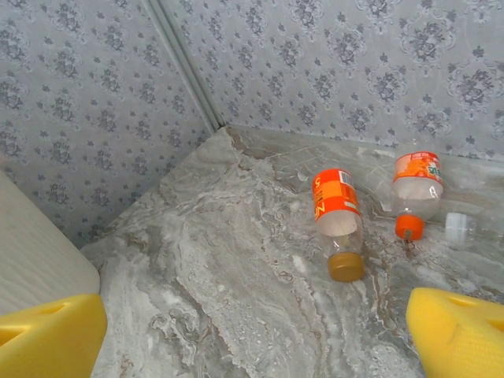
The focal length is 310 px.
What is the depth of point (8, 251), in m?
0.380
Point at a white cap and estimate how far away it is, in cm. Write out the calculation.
Pixel: (455, 227)
Edges: (456, 213), (456, 245)
Apparent size = 245 - 213 = 32 px
Physical size ~ 3.5 cm
Distance from the camera = focal length * physical size / apparent size = 310 * 3.5 / 32 = 33.9 cm
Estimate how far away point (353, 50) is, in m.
0.471
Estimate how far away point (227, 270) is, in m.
0.449
